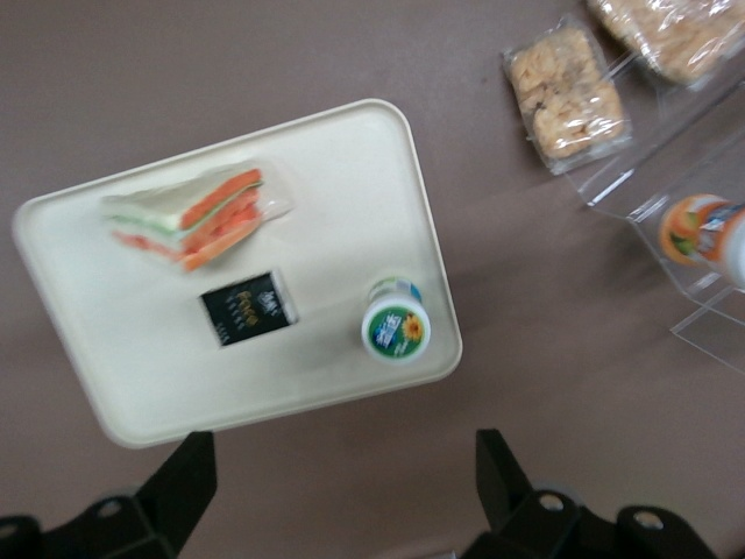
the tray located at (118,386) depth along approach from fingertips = 30 centimetres
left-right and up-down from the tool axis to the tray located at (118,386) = 26 centimetres left / 10 centimetres down
